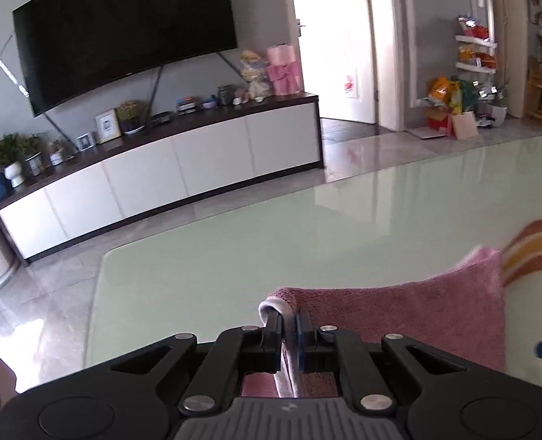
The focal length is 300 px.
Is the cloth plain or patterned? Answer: The cloth looks plain, with no printed pattern.
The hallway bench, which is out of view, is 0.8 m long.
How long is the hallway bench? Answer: 0.8 m
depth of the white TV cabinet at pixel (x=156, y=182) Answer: 1.47 metres
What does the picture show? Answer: A black gripper is at a pale green tabletop with a pink cloth on it, in a room with a wall-mounted TV above a long white cabinet with a dark top.
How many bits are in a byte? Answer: Eight bits
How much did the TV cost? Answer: I can't tell the TV's price from a photo.
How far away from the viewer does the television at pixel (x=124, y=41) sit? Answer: 1.24 metres
